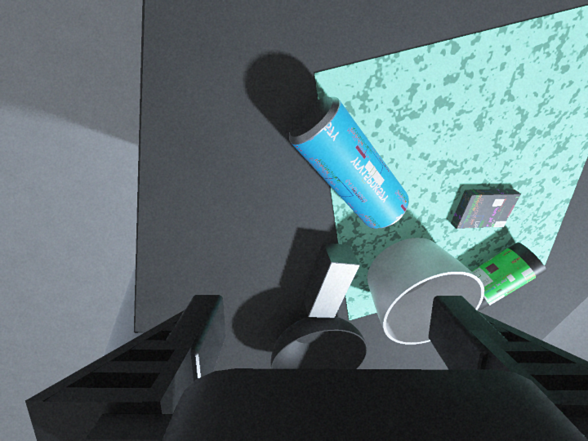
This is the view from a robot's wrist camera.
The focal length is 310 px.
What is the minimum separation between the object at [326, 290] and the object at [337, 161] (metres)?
0.049 m

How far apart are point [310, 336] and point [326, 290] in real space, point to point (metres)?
0.139 m

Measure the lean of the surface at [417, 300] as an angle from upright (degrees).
9 degrees

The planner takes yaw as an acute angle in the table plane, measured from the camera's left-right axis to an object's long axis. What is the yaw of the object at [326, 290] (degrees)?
75 degrees

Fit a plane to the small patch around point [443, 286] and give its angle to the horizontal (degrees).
81 degrees

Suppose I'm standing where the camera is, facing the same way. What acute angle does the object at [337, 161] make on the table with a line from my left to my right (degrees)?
50 degrees

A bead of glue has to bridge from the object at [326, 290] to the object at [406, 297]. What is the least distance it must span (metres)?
0.037 m

